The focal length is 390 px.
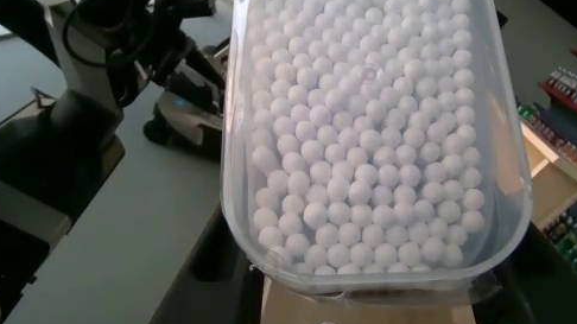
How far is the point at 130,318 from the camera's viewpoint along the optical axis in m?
1.26

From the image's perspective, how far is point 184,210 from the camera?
1754 mm

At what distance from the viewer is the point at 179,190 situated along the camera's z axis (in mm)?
1836

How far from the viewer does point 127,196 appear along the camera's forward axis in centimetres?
165.7

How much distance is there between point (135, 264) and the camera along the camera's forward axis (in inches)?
56.05
